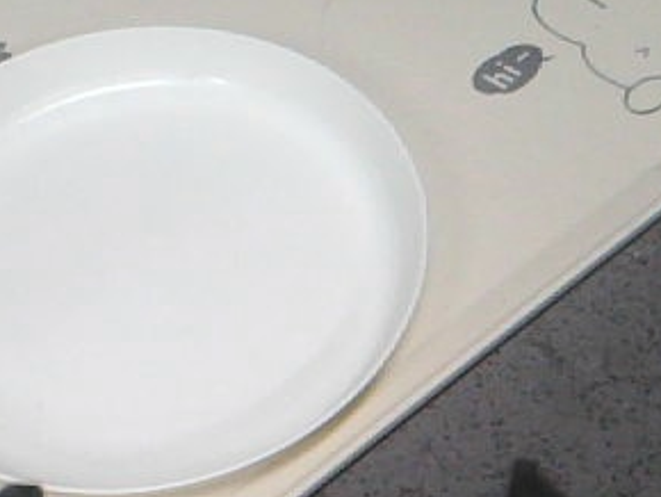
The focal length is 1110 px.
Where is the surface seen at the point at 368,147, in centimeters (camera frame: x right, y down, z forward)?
(1.3, -3.4, 38.2)

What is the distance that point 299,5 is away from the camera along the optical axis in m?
0.444

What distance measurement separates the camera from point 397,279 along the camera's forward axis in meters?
0.352

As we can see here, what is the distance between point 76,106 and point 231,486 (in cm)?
16.0

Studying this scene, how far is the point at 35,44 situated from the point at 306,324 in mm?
168

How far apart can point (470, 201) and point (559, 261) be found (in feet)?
0.121

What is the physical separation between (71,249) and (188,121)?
66 millimetres

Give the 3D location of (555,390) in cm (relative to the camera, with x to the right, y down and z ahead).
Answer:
(6.8, 4.3, 34.1)

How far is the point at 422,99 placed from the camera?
413 mm

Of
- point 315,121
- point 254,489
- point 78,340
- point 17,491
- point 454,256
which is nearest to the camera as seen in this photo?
point 17,491

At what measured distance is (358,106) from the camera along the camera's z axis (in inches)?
15.23

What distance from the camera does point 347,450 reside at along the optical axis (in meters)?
0.322

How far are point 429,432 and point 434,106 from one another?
13.2 cm

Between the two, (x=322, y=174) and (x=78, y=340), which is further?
(x=322, y=174)

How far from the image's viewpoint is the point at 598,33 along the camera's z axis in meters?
0.432

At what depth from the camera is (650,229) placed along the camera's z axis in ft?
1.240

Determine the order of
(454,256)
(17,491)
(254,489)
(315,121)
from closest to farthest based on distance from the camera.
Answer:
(17,491), (254,489), (454,256), (315,121)

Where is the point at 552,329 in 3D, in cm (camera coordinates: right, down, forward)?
(7.0, 2.6, 35.5)

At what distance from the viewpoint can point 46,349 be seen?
346 mm

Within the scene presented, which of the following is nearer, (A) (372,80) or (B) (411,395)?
(B) (411,395)

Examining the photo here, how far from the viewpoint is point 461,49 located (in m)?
0.428

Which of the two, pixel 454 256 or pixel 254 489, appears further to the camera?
pixel 454 256

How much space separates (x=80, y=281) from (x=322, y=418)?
0.097 meters
